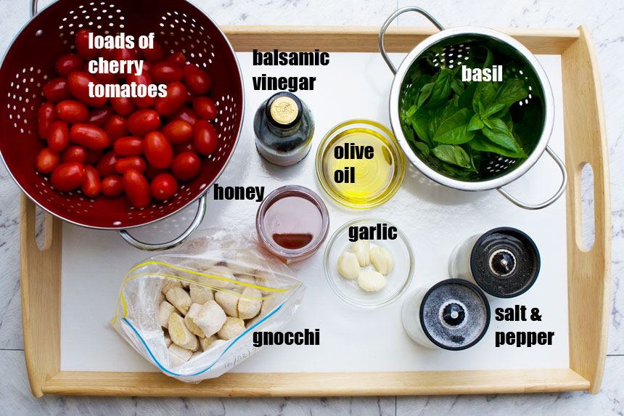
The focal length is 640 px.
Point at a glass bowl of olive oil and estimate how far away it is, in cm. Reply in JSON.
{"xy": [360, 164], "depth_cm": 58.4}
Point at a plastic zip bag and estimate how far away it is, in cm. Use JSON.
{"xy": [196, 281], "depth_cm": 54.3}
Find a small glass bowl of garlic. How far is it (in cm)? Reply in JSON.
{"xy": [368, 263], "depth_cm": 58.1}
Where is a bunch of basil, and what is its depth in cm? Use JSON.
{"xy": [460, 116], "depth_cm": 53.7}
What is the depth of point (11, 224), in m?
0.613
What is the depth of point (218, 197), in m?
0.576
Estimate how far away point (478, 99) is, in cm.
53.2
